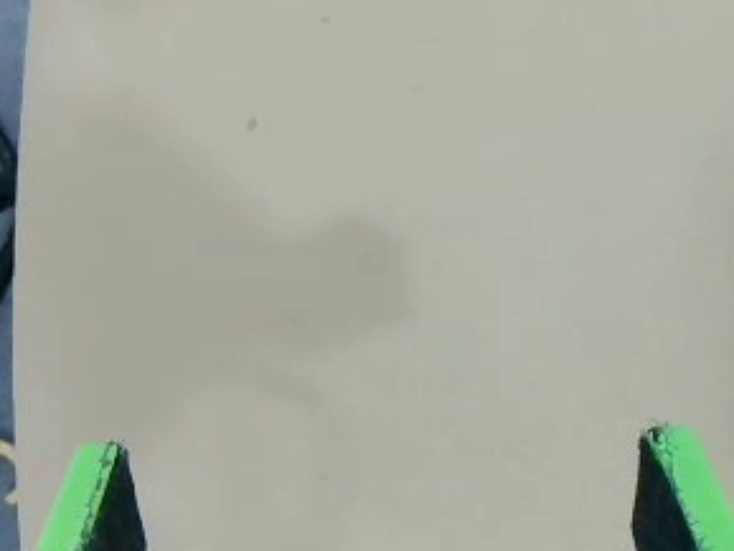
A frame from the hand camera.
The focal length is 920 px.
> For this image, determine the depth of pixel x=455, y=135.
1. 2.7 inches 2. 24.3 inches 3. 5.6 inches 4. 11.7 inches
4
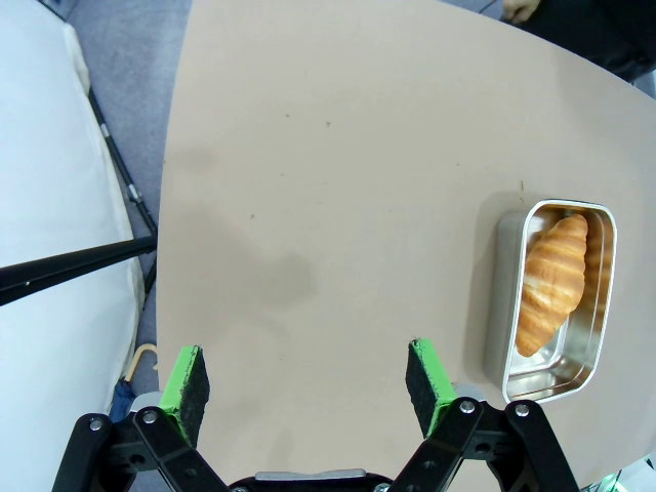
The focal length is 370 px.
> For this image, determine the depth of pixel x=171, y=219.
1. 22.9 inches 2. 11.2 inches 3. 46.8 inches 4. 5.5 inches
2
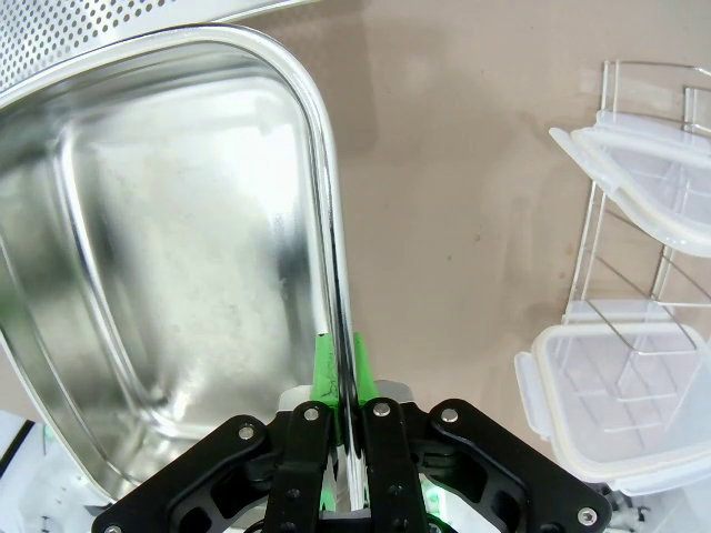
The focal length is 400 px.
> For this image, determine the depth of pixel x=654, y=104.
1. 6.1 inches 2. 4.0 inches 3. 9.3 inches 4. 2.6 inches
3
